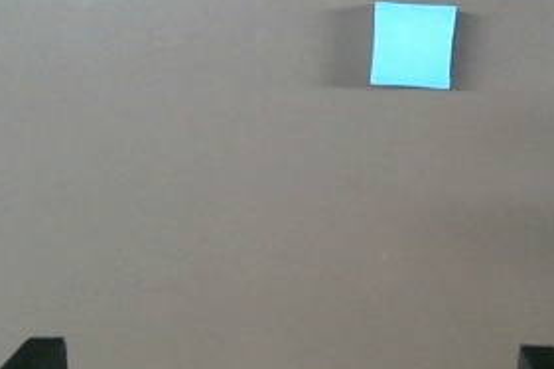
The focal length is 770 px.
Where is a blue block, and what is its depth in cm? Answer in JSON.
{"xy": [411, 56], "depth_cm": 56.7}
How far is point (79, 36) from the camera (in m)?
0.634
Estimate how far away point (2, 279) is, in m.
0.654
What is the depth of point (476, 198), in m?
0.636
